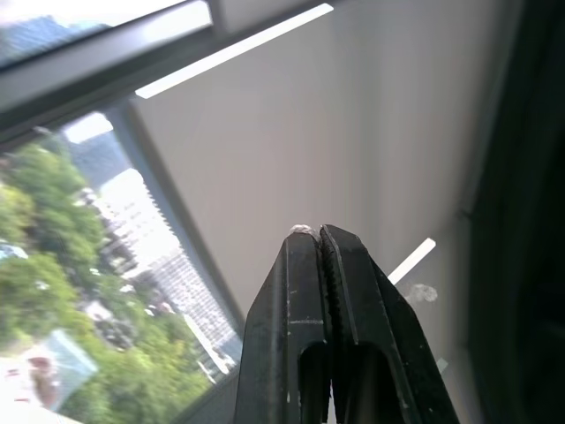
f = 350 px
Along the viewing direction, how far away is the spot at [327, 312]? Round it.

0.07m

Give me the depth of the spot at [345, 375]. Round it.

0.06m

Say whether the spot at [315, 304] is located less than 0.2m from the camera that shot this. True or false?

true

